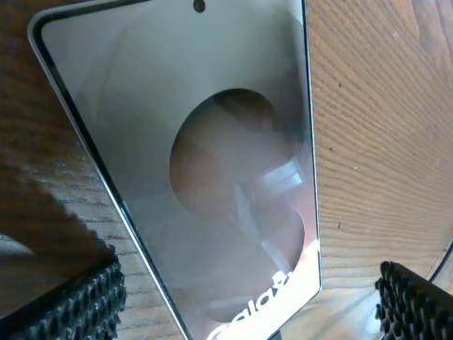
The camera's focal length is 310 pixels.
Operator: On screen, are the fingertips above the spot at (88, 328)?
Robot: yes
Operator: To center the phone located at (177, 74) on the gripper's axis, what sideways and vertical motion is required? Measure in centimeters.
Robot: left by 2.0 centimeters; up by 5.9 centimeters
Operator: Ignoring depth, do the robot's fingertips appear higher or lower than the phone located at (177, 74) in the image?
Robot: lower
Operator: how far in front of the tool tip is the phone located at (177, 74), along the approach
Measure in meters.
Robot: approximately 0.013 meters
